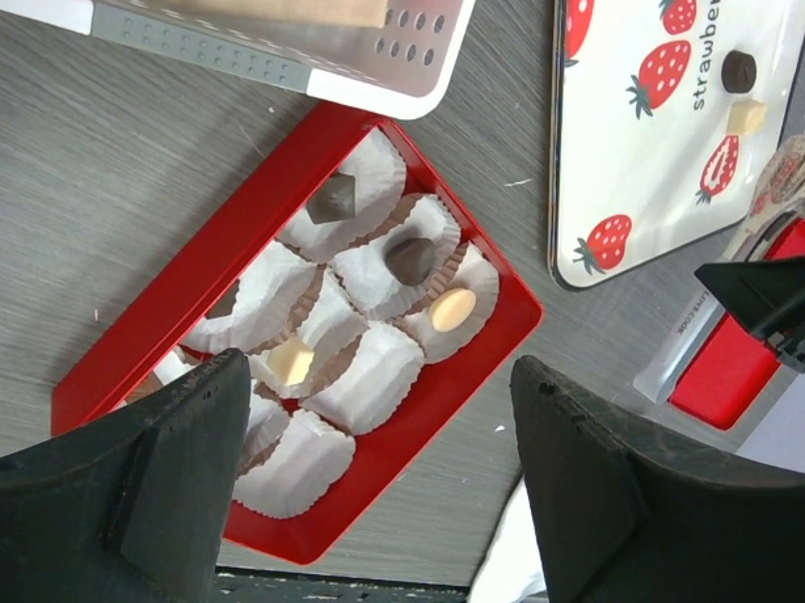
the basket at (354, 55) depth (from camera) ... 30cm
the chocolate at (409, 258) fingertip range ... 23cm
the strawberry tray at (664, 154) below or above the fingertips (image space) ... above
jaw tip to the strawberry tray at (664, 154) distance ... 41cm
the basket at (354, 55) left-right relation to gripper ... left
